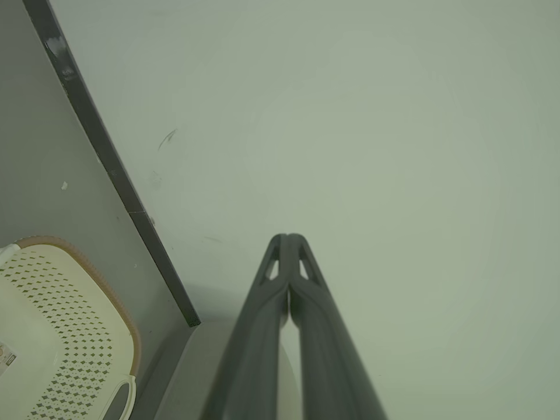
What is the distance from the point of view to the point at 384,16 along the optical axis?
1.280 ft

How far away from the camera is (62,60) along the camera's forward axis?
507 mm

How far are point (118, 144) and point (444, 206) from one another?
26.43 inches

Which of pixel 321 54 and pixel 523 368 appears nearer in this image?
pixel 321 54

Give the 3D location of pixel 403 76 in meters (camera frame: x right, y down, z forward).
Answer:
(0.195, -0.208, 0.425)

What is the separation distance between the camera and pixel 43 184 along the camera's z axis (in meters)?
0.500

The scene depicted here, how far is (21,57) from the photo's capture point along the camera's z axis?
1.523ft

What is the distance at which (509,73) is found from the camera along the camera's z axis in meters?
0.368

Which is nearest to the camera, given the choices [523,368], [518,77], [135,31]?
[518,77]

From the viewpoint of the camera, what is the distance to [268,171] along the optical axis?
582mm

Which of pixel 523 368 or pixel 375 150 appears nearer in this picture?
pixel 375 150

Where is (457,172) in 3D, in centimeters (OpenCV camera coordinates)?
(31.6, -6.5, 48.2)

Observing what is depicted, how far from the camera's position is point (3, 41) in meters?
0.434

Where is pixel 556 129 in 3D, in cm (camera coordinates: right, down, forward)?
(41.7, -12.2, 38.6)

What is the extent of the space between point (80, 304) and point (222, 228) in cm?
31.7

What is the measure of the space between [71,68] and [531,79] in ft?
2.480

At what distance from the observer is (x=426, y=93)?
42.6 cm

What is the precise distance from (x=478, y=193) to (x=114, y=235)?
0.759m

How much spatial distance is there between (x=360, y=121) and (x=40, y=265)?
539 millimetres

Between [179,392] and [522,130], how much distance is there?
2.523 feet

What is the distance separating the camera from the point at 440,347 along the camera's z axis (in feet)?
2.332

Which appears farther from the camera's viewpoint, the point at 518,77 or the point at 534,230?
the point at 534,230

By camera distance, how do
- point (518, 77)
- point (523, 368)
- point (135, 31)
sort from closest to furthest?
point (518, 77) → point (135, 31) → point (523, 368)
